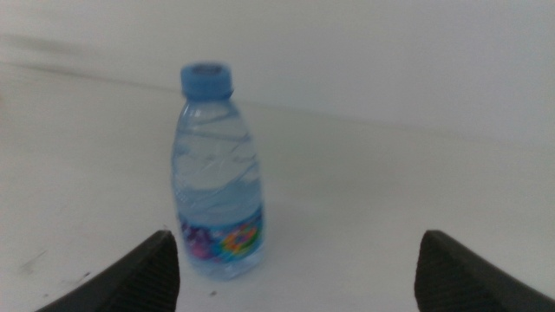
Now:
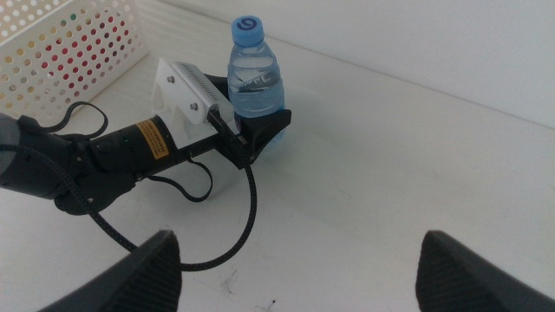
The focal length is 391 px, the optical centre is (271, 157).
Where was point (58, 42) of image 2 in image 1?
out of view
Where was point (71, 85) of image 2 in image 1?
out of view
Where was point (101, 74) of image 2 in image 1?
out of view
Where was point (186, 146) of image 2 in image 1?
moved
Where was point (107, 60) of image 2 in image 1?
out of view
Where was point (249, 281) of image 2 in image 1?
[59, 259]
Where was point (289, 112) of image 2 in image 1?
moved
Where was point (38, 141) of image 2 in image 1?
moved
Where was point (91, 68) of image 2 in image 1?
out of view
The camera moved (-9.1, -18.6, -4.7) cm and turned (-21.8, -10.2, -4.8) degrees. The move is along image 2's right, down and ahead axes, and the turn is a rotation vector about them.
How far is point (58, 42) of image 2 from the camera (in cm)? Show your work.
Same point in image 1: out of view, so can't triangulate
Estimated depth ≈ 48.0 cm
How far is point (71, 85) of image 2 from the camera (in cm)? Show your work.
Same point in image 1: out of view, so can't triangulate
Estimated depth ≈ 52.8 cm
